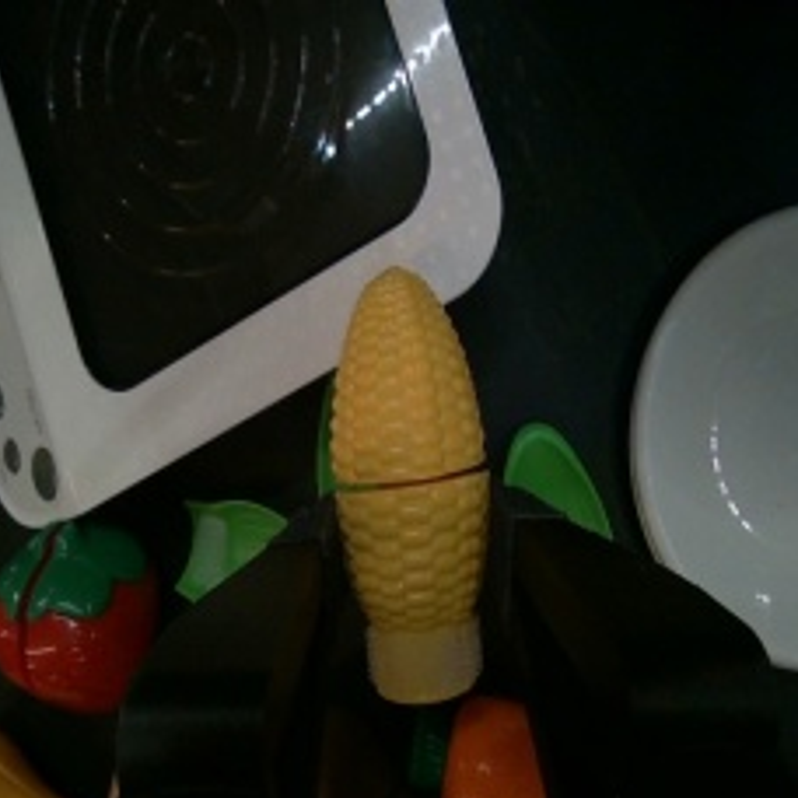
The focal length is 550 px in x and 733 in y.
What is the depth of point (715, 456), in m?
0.17
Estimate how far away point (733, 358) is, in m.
0.17
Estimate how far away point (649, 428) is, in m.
0.17
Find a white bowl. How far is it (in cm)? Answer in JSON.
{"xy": [733, 435], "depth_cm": 17.4}
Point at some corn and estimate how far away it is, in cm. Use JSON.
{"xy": [407, 442], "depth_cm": 11.6}
